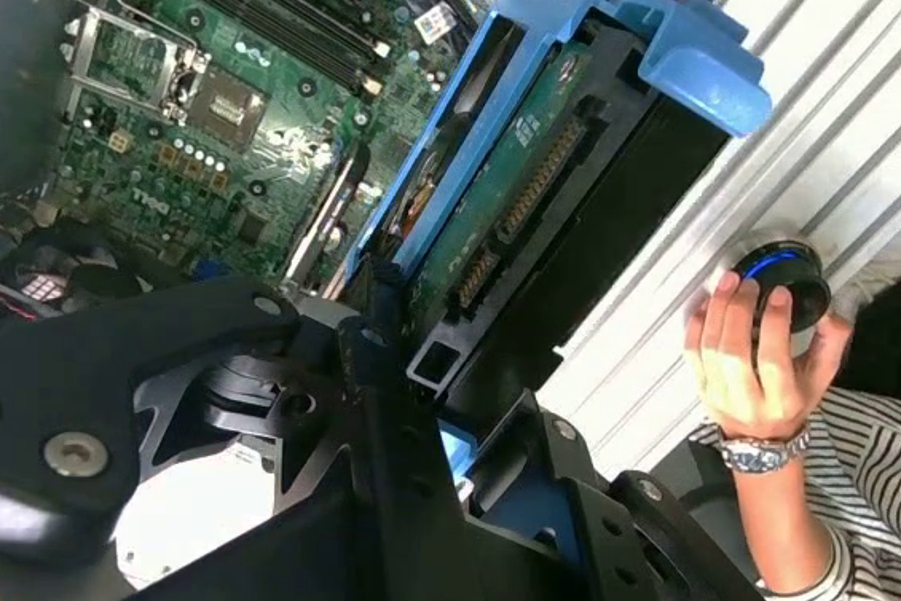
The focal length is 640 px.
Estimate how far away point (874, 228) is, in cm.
44.8
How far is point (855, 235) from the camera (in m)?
0.452
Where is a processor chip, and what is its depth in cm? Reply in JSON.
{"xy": [227, 110], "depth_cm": 40.3}
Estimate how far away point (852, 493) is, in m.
0.690
